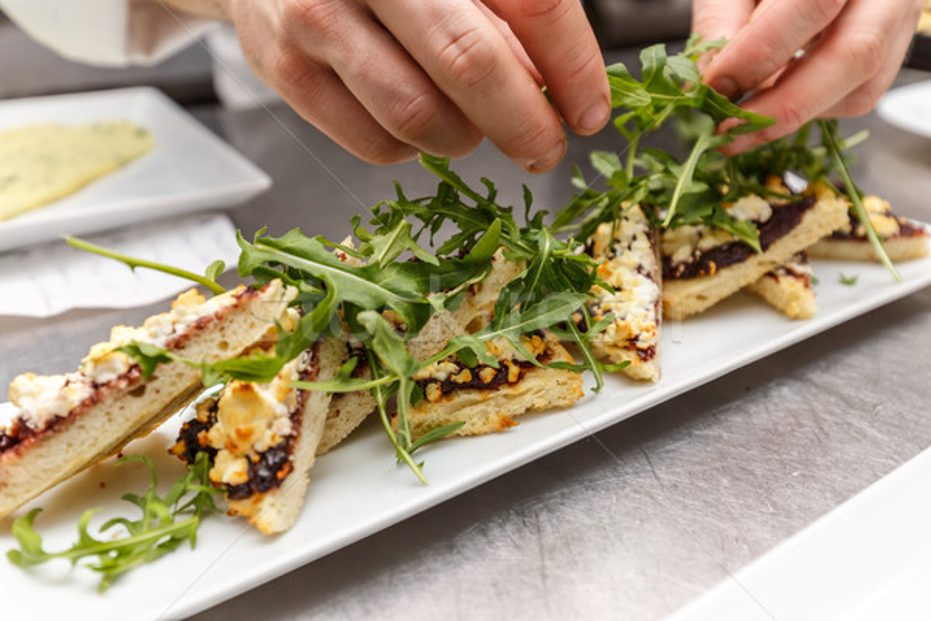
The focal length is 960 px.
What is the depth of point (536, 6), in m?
0.35
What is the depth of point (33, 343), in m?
0.51
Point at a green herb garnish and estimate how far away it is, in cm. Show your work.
Pixel: (140, 531)
Endpoints: (14, 564), (216, 492)
Size in pixels = sqrt((216 - 14)**2 + (564 - 492)**2) = 214 px
True size ~ 7.5 cm
Depth = focal length * true size / size in pixels = 960 * 7.5 / 214 = 33.6 cm
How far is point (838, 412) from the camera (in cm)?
44.4
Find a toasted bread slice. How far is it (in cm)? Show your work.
Pixel: (266, 438)
Endpoints: (230, 513), (321, 337)
Size in pixels = sqrt((321 - 230)**2 + (513 - 337)**2) = 198 px
True size ~ 7.0 cm
Depth = focal length * true size / size in pixels = 960 * 7.0 / 198 = 33.9 cm
